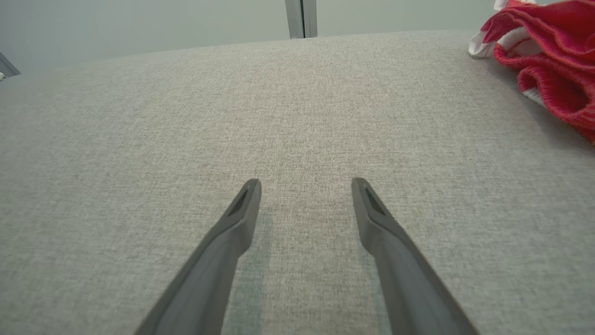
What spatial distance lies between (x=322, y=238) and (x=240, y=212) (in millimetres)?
42

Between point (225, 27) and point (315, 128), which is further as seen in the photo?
point (225, 27)

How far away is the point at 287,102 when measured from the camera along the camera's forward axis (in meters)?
0.176

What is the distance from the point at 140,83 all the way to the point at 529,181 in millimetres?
318

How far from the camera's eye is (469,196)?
0.367 feet

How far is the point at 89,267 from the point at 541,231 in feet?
0.705

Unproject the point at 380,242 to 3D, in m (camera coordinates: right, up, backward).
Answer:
(0.028, -0.026, -0.077)

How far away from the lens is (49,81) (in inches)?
11.17

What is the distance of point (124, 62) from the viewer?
29.6cm

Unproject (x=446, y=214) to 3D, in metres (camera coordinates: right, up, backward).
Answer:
(0.071, -0.023, -0.108)

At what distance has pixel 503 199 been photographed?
10.9cm

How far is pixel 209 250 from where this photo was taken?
7.0 centimetres

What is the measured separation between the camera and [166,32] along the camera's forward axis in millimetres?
621

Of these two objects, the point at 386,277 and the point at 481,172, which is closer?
the point at 386,277

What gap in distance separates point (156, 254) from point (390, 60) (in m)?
0.231

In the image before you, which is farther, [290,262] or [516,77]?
[516,77]

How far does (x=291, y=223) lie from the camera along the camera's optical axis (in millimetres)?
112

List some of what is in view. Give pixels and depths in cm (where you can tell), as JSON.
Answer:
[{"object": "thin upright post", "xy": [300, 18], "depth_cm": 57.3}, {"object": "garment", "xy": [552, 51]}]
